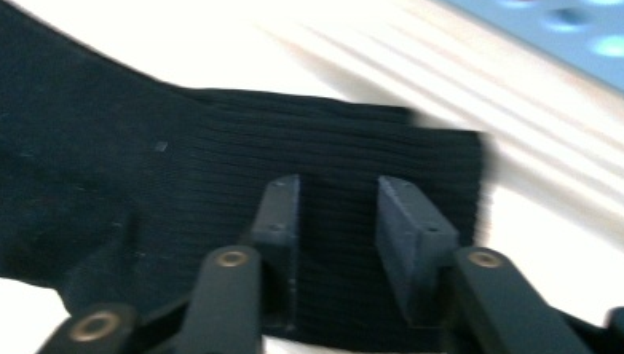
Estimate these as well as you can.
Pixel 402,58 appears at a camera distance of 123 millimetres.
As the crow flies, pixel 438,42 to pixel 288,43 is 53 millimetres.
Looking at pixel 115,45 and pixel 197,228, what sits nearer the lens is pixel 197,228.
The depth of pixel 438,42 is 122 millimetres.
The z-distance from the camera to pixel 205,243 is 107 millimetres.
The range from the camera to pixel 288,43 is 127 millimetres.
